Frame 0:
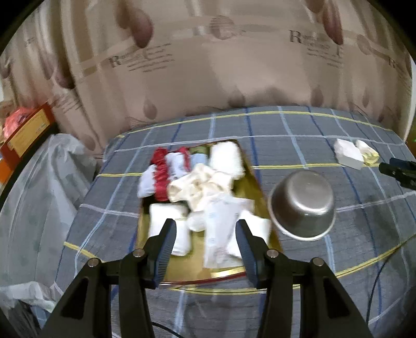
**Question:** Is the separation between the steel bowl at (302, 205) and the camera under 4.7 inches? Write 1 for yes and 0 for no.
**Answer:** 0

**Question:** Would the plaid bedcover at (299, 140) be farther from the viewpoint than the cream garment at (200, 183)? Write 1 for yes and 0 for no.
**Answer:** 1

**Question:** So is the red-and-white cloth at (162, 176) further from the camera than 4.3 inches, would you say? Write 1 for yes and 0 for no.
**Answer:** 1

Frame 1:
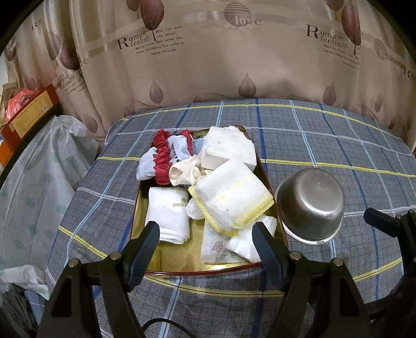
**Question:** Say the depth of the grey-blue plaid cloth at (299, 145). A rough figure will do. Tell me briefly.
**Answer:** 12 inches from the camera.

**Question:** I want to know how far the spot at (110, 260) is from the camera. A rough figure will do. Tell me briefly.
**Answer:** Approximately 3 inches.

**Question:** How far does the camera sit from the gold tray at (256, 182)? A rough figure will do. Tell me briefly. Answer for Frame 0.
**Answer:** Its depth is about 9 inches.

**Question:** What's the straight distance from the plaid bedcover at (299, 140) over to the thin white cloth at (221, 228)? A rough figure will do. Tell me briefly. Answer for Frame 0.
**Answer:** Approximately 12 inches.

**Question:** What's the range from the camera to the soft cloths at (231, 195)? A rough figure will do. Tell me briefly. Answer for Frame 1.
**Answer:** The depth is 6 inches.

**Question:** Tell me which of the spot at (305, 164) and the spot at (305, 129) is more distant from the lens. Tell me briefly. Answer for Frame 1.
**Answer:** I think the spot at (305, 129).

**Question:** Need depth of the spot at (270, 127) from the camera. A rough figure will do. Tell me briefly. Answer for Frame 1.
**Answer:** I'd say 13 inches.

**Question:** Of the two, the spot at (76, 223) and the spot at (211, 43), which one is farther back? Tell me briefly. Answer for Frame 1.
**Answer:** It's the spot at (211, 43).

